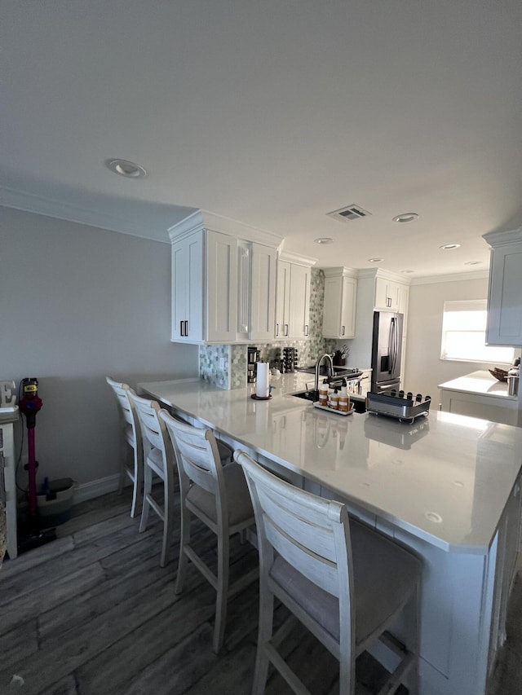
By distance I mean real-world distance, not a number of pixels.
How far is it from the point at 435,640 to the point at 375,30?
6.82ft

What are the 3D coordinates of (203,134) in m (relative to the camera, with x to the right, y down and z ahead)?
(-0.26, -0.98, 1.30)

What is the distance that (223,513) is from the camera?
1.32 m

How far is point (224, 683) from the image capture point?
47.1 inches

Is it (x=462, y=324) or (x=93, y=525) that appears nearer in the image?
(x=93, y=525)

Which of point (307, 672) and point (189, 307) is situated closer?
point (307, 672)

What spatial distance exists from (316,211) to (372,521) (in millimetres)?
2012

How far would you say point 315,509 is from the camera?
2.50 ft

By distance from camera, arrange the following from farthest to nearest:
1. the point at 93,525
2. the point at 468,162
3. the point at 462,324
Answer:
1. the point at 462,324
2. the point at 93,525
3. the point at 468,162

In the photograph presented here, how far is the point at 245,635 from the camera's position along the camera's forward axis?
1.38 m

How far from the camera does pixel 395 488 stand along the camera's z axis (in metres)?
1.02

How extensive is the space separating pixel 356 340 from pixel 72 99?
161 inches

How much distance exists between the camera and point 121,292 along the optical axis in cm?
257

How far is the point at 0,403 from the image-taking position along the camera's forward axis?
194 cm

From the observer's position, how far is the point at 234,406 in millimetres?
2111

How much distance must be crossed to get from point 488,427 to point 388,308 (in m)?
3.10

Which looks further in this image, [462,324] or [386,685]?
[462,324]

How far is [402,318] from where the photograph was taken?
481 centimetres

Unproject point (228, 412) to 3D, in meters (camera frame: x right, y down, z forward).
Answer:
(-0.22, 0.45, 1.94)

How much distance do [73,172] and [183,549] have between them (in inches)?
89.1

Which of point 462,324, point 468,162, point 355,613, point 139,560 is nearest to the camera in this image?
point 355,613

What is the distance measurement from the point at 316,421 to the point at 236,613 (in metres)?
1.09

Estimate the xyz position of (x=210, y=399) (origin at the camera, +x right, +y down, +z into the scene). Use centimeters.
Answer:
(-41, 42, 229)
